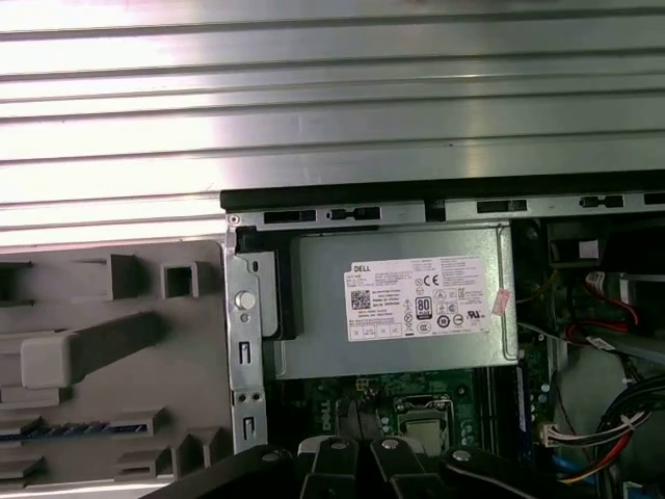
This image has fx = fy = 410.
<question>is the power-supply box thinner than 200 mm across
Answer in JSON.</question>
<answer>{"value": true}</answer>
<question>I'm trying to figure out if the grey fixture or the power-supply box is closer to the camera. Which? Answer in JSON.</question>
<answer>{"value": "power-supply box"}</answer>
<question>Need the power-supply box's length. Report lengths in mm. Answer in JSON.</question>
<answer>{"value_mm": 116}</answer>
